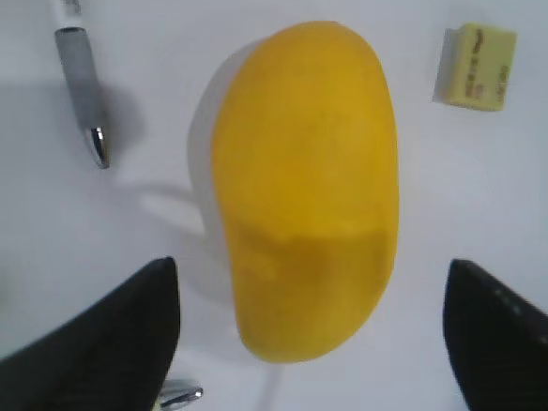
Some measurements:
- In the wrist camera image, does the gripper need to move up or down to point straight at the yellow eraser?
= up
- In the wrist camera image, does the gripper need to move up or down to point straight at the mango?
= up
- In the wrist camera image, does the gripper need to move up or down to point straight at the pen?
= up
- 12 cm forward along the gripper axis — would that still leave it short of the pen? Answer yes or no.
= No
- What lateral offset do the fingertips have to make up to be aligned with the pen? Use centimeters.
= 8.8 to the left
